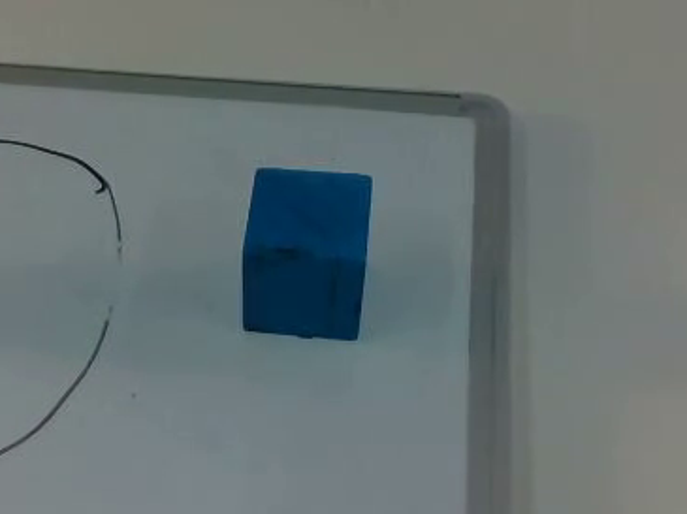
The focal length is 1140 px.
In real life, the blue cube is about 2.7 inches long.
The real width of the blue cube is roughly 1.9 inches.
